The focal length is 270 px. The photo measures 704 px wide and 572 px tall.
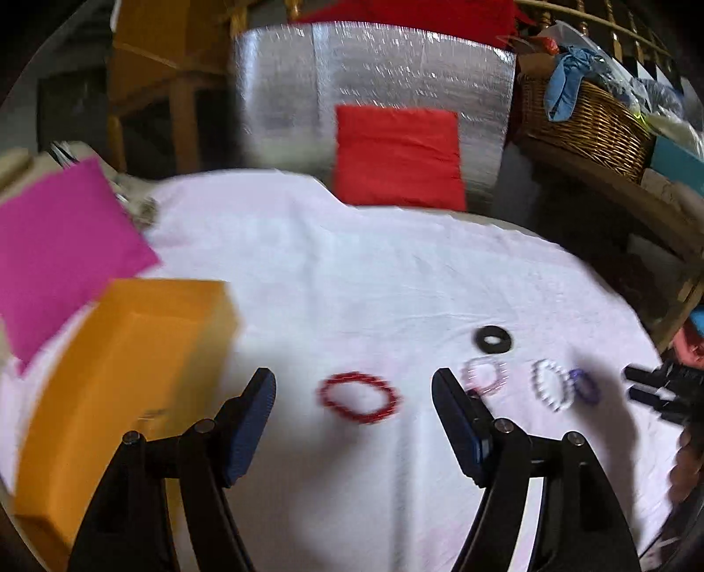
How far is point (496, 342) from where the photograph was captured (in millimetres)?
265

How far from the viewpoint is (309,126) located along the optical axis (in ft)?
2.64

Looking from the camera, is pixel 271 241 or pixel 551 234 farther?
pixel 551 234

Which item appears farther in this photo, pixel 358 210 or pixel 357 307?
pixel 358 210

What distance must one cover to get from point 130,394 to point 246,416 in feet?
0.79

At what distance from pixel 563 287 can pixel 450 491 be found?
0.42 meters

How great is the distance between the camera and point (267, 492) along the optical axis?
0.538 feet

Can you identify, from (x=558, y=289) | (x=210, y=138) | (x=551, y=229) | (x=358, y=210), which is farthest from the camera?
(x=551, y=229)

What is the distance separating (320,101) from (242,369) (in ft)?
2.96

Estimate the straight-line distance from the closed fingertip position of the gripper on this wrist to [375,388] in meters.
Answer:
0.12

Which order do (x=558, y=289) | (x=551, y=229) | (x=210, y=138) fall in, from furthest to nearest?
1. (x=551, y=229)
2. (x=210, y=138)
3. (x=558, y=289)

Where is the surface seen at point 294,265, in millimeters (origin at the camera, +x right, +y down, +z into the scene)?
(-85, -54, 396)

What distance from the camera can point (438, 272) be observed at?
39.0 cm

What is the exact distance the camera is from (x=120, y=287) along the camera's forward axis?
26.5 centimetres

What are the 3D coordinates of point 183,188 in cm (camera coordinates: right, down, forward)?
(-41.1, -27.8, 52.8)

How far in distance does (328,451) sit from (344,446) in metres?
0.01

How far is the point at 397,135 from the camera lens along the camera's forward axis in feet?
2.34

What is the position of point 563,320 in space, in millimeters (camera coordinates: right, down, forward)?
(322, 28, 316)

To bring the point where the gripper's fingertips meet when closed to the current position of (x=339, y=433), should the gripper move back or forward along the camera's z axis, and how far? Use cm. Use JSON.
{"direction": "forward", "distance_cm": 7.7}

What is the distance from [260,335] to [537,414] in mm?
309

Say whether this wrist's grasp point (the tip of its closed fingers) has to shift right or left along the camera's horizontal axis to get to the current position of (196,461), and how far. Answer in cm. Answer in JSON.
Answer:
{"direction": "left", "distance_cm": 4.1}

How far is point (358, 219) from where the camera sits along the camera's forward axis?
0.53 meters

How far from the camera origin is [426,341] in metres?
0.28

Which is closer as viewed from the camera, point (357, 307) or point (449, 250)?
point (357, 307)

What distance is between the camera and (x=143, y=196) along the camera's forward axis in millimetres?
440

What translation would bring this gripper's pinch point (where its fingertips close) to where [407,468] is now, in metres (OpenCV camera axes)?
(0.045, 0.096, 0.050)

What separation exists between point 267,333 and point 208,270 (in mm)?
191
